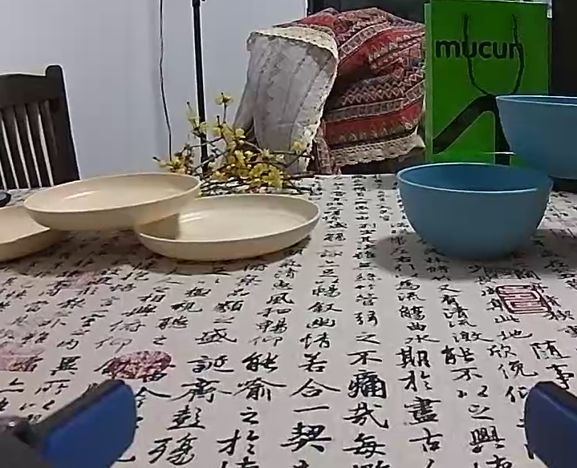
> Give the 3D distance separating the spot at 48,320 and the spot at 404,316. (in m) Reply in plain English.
The actual distance between the spot at 48,320 and the spot at 404,316 is close to 0.281m.
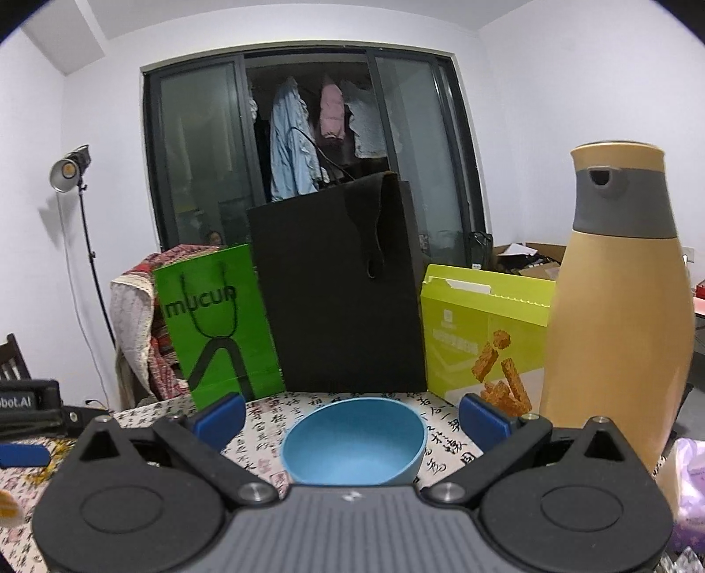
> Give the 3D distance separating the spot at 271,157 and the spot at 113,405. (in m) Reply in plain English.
The actual distance between the spot at 271,157 and the spot at 113,405 is close to 2.224m.
